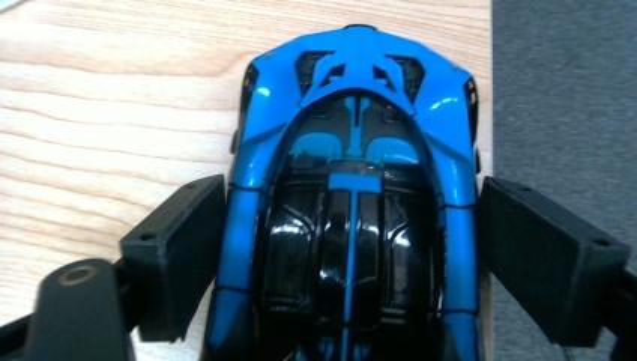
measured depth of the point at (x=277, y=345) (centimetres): 7
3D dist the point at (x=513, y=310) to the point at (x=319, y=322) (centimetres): 74
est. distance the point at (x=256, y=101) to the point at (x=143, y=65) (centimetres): 7
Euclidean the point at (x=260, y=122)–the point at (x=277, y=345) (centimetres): 5
